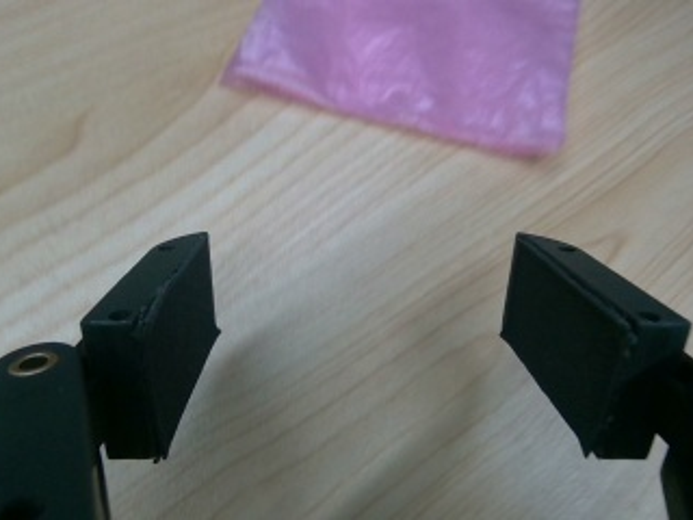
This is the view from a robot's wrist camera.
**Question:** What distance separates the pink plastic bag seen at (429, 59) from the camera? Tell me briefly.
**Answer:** Somewhere near 17 centimetres.

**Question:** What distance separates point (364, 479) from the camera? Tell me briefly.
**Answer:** Somewhere near 10 centimetres.

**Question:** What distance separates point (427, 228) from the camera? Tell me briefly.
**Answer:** Somewhere near 13 centimetres.

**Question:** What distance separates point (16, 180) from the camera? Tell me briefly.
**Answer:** Somewhere near 13 centimetres.

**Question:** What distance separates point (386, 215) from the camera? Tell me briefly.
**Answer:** Somewhere near 13 centimetres.

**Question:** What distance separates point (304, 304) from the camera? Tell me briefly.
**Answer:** Somewhere near 12 centimetres.

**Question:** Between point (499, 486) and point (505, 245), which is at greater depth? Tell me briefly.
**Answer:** Point (505, 245) is more distant.

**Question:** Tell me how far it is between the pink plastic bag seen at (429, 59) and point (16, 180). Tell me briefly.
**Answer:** 14 centimetres

